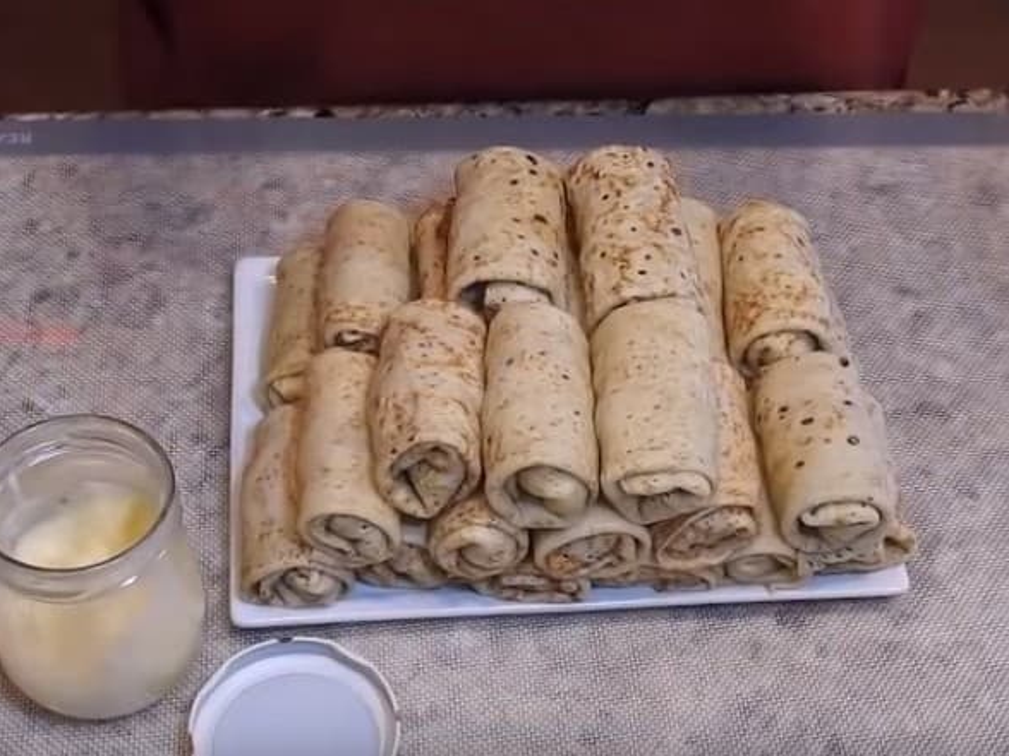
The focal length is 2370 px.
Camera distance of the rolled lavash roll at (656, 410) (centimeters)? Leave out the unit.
82.2
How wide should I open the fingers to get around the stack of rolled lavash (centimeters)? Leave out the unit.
21.4
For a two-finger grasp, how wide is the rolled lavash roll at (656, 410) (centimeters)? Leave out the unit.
4.2
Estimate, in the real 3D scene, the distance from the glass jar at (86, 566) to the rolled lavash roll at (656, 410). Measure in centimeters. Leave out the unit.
20.2
